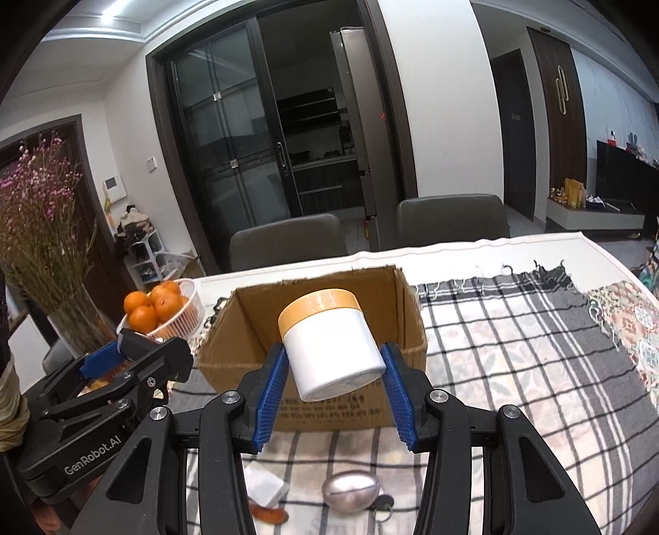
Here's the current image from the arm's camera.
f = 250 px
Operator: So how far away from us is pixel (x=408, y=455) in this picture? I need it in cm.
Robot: 24.3 centimetres
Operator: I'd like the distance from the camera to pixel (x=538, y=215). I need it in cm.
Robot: 212.3 centimetres
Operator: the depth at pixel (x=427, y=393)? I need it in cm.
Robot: 7.7 centimetres
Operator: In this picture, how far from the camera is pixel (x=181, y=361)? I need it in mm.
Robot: 125 millimetres
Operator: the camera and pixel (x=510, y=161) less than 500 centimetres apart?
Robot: Yes
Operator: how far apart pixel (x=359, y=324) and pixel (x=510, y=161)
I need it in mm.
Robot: 3471 millimetres
